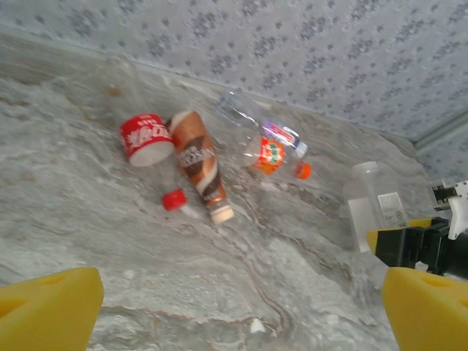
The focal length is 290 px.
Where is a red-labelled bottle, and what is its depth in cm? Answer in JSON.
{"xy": [147, 138], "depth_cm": 36.5}
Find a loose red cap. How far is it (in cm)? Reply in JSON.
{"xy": [173, 199], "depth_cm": 36.2}
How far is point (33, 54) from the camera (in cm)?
41.4
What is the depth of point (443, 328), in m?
0.07
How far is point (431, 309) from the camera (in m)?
0.07
